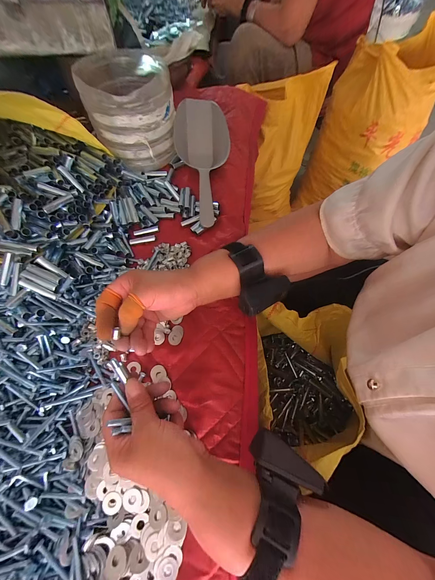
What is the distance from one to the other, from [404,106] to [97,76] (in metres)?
0.735

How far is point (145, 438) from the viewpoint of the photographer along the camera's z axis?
0.693ft

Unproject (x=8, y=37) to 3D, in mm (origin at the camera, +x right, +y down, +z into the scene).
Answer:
(-367, -443, 399)

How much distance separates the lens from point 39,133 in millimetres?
400

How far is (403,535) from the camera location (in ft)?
0.912

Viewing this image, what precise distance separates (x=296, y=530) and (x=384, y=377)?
0.153 meters

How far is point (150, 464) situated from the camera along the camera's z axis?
0.199m

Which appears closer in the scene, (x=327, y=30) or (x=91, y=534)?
(x=91, y=534)

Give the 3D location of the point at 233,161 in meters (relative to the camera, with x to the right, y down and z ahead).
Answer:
(0.035, -0.269, 0.477)

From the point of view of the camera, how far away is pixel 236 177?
0.477 m

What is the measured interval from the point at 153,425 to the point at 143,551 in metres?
0.152

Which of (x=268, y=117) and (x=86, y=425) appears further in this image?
(x=268, y=117)

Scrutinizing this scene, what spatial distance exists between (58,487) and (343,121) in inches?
40.09

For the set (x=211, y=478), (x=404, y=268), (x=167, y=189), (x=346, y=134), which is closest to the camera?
(x=211, y=478)

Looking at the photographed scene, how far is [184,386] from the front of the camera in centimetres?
31.2

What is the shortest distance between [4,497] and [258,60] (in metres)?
1.132

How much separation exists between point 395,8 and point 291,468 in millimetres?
2019

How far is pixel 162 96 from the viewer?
37.3 centimetres

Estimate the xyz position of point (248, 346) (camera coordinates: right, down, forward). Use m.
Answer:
(0.046, 0.083, 0.337)

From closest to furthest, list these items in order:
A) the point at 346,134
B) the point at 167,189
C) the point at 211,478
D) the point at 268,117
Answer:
the point at 211,478, the point at 167,189, the point at 268,117, the point at 346,134

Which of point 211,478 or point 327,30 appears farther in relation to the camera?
point 327,30

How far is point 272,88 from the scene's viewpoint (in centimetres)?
67.8

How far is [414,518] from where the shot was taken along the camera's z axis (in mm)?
288
